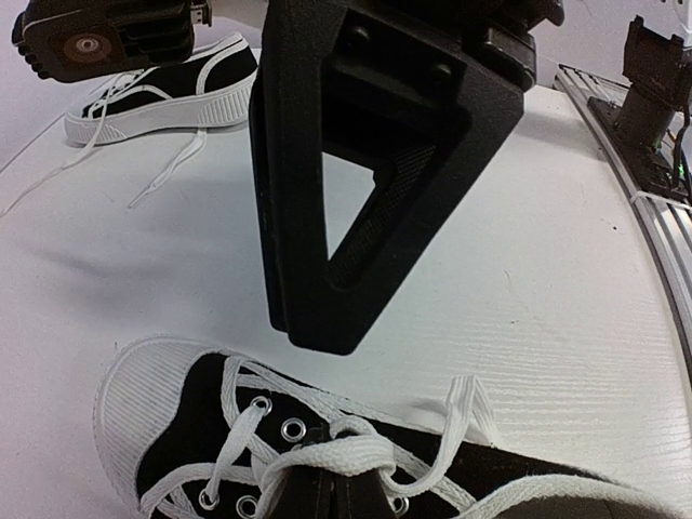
Q: Find the distance between the spot at pixel (x=514, y=63) and the camera.
A: Approx. 7.3 cm.
Q: Give the depth of the spot at pixel (x=212, y=216) relative to the camera.
A: Approx. 25.8 cm.
Q: In this photo, does the spot at pixel (x=103, y=261) lie less than 30 cm from the point the shot was taken from?
A: Yes.
Q: i need the depth for the spot at pixel (x=604, y=494)
A: Approx. 7.1 cm.
Q: Depth of the spot at pixel (x=526, y=16) from the viewer?
A: Approx. 7.1 cm.
